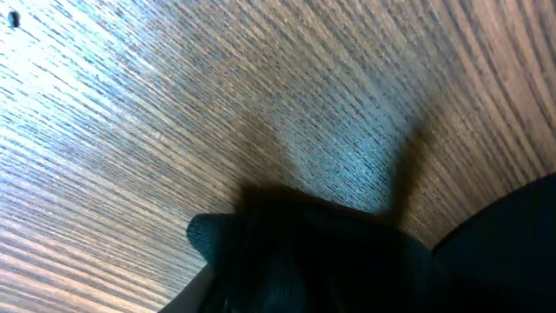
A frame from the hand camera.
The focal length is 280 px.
Point to a bunched black cloth. If it isn't there, say "n/a". (321, 262)
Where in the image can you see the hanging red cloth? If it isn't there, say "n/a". n/a
